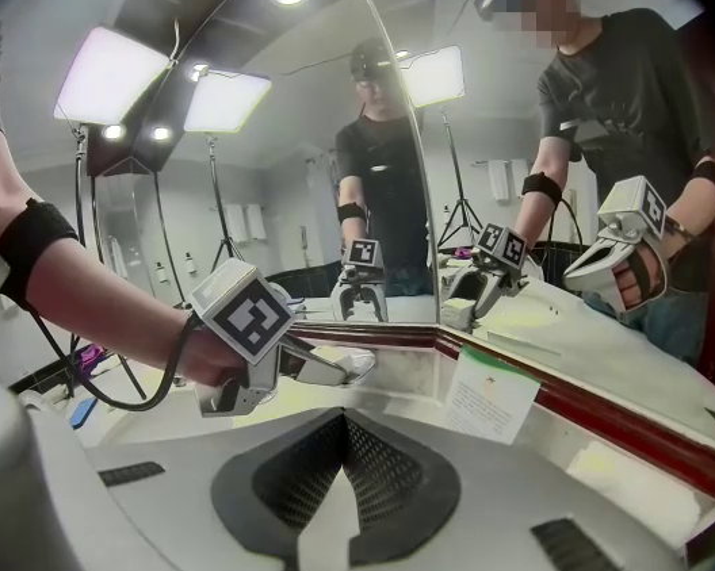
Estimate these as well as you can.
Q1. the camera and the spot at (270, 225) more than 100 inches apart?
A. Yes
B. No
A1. B

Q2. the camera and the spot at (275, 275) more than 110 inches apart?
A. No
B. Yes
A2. A

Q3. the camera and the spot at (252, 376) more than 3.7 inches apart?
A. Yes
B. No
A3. A

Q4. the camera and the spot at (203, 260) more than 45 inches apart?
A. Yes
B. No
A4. A

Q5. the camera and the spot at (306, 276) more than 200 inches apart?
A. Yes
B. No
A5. B

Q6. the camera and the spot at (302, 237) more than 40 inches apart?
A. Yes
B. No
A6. A

